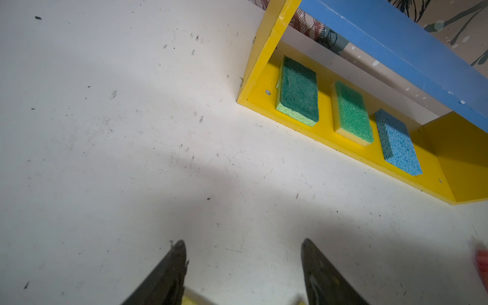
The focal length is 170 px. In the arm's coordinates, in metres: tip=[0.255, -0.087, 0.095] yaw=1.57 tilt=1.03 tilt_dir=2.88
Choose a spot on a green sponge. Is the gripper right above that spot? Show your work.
Green sponge: at (297, 98)
Spot straight below the gripper: (208, 248)
Offset right in the image ≈ 0.114 m
Offset up in the image ≈ 0.190 m
Image right, in the arm's axes = (cos(yaw), sin(yaw)) = (cos(1.57), sin(1.57)) = (0.001, 1.000)
Image up, in the arm's axes = (-sin(yaw), cos(yaw)) = (-1.000, 0.001)
Move = offset right · image right + offset up · image up = 0.114 · (0.001, 1.000) + 0.190 · (-1.000, 0.001) = (-0.190, 0.114) m
New position = tip + move = (0.255, -0.087) + (-0.190, 0.114) = (0.065, 0.027) m
Length of the move = √((-0.190)² + 0.114²) = 0.222 m
Lined up (within 0.02 m)? 0.222 ≥ 0.02, so no
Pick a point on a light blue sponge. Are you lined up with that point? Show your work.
Light blue sponge: at (397, 145)
Spot straight below the gripper: (208, 248)
Offset right in the image ≈ 0.347 m
Offset up in the image ≈ 0.163 m
Image right, in the arm's axes = (cos(yaw), sin(yaw)) = (cos(1.57), sin(1.57)) = (0.001, 1.000)
Image up, in the arm's axes = (-sin(yaw), cos(yaw)) = (-1.000, 0.001)
Move = offset right · image right + offset up · image up = 0.347 · (0.001, 1.000) + 0.163 · (-1.000, 0.001) = (-0.163, 0.347) m
New position = tip + move = (0.255, -0.087) + (-0.163, 0.347) = (0.092, 0.260) m
Length of the move = √((-0.163)² + 0.347²) = 0.383 m
Lined up (within 0.02 m)? 0.383 ≥ 0.02, so no
